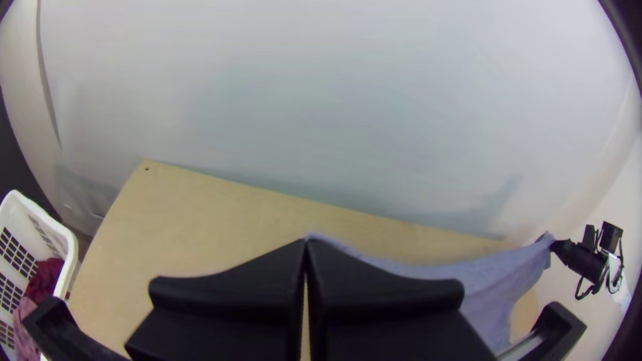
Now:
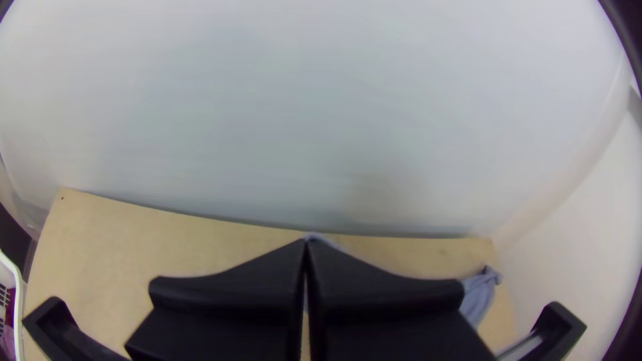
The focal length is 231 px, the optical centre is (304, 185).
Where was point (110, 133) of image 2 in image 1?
[242, 107]
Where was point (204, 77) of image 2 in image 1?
[353, 77]
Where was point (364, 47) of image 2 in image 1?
[457, 76]
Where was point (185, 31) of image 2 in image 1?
[348, 39]
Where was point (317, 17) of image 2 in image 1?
[434, 52]
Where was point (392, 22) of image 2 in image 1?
[474, 62]
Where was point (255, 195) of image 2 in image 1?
[357, 182]
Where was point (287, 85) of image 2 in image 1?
[408, 95]
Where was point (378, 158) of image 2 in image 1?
[452, 158]
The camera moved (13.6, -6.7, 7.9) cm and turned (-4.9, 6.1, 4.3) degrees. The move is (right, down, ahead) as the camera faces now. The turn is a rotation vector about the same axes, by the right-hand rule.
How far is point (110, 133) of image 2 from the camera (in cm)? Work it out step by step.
Match in image 1: (242, 107)
Lens distortion: too large to triangulate
Depth ≈ 23.9 cm
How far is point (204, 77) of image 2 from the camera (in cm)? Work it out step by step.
Match in image 1: (353, 77)
Lens distortion: too large to triangulate
Depth ≈ 21.6 cm
